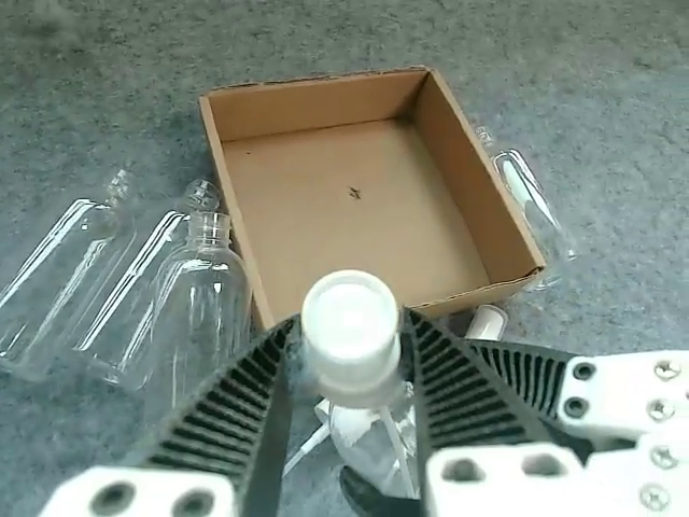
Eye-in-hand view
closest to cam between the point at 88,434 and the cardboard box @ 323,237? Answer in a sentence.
That would be the point at 88,434.
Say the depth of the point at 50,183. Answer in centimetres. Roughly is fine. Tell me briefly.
26 centimetres, roughly.
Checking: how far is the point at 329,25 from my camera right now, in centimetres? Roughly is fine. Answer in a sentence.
It's about 34 centimetres away.
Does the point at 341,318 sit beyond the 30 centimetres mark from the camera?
No.
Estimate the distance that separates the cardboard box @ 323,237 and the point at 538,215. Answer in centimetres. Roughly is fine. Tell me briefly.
About 13 centimetres.
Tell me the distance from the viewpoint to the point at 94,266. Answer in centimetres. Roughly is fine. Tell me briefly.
24 centimetres.
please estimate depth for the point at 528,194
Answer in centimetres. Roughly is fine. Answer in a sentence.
That's 30 centimetres.
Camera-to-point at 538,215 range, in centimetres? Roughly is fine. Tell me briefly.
30 centimetres or so.
